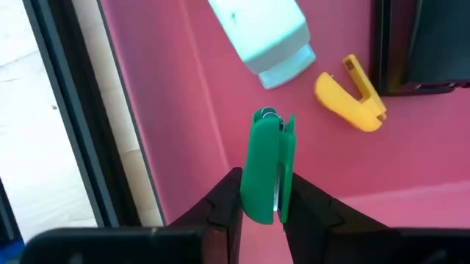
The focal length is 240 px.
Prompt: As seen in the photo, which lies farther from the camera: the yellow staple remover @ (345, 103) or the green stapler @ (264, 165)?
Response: the yellow staple remover

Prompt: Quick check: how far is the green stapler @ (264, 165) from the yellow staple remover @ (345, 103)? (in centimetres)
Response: 7 centimetres

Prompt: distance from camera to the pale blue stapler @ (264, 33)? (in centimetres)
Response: 9 centimetres

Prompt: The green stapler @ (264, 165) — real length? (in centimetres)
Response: 4 centimetres

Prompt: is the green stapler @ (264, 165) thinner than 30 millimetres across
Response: yes

